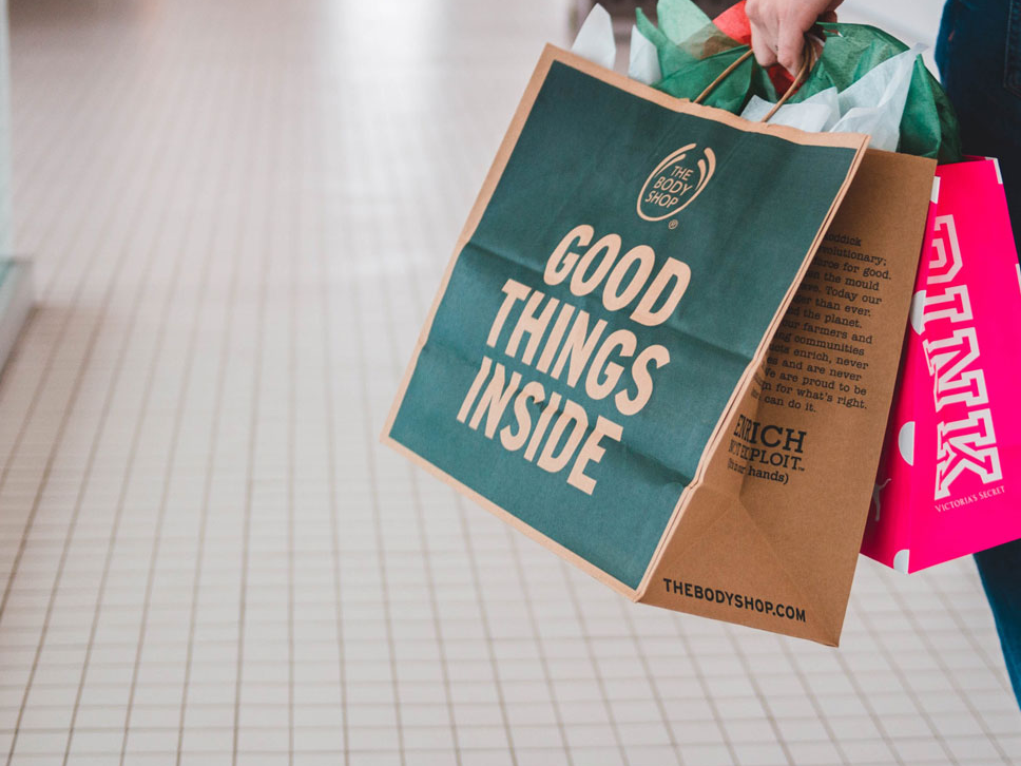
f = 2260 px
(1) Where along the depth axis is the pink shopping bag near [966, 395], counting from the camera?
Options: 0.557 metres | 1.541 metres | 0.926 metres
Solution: 1.541 metres
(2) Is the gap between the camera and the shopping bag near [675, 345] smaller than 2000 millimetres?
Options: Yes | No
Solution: Yes
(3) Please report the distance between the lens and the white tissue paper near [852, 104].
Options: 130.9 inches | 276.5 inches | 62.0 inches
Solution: 62.0 inches
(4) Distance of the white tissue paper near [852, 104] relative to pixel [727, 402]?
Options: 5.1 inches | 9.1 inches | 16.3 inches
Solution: 9.1 inches
